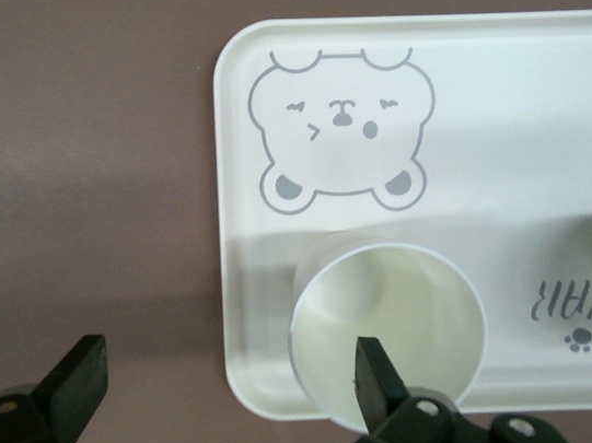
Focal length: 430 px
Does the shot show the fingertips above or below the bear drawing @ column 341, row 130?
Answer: Below.
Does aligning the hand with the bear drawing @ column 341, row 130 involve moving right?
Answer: Yes.
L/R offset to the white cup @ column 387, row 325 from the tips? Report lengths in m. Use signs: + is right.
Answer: +0.085
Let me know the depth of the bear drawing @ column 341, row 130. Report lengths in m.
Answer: 0.237
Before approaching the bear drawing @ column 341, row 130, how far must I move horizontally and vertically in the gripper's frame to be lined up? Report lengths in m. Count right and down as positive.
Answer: (+0.057, -0.094)
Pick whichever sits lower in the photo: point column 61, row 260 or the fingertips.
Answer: The fingertips.
